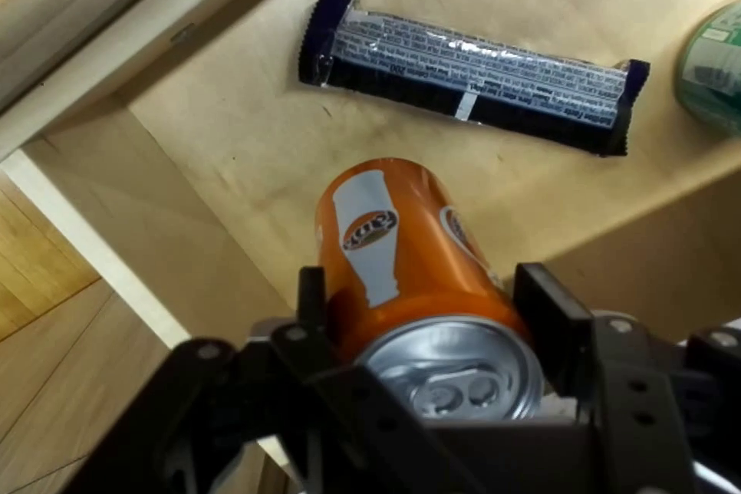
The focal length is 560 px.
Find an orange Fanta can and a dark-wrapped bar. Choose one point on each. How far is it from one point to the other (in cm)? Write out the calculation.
Orange Fanta can: at (410, 231), depth ~ 16.5 cm
Dark-wrapped bar: at (472, 81), depth ~ 25.0 cm
Difference in the image plane ~ 8.0 cm
Depth difference = 25.0 - 16.5 = 8.5 cm
Distance = sqrt(difference in the image plane**2 + depth difference**2) = sqrt(8.0**2 + 8.5**2) = 11.7 cm
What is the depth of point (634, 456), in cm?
7.9
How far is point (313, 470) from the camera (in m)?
0.107
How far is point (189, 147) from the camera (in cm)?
29.6
